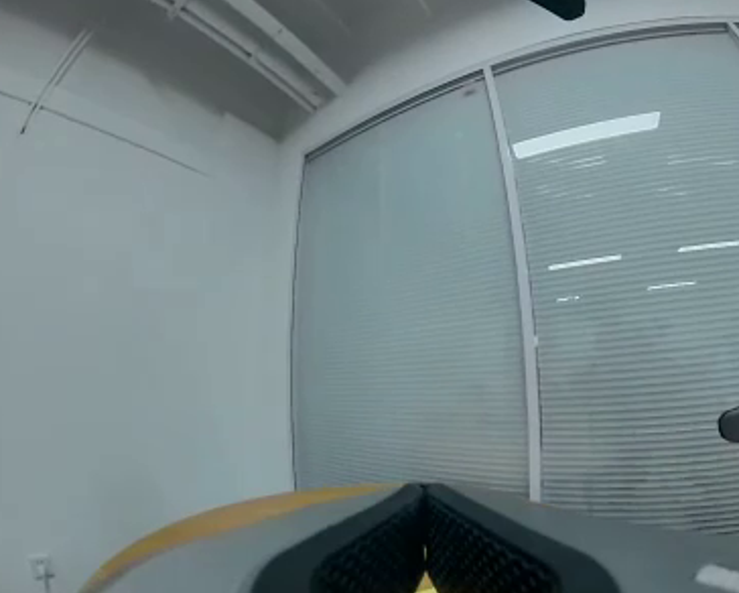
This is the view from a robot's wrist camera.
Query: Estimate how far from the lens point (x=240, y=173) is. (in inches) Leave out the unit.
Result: 72.9
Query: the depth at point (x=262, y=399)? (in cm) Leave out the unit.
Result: 149.0
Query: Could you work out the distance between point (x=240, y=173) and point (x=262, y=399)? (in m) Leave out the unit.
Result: 1.347
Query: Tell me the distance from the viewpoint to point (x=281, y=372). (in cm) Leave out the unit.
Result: 152.5
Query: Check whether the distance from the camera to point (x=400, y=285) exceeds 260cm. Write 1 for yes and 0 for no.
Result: 0
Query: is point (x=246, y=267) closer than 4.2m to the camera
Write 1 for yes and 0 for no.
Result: 1
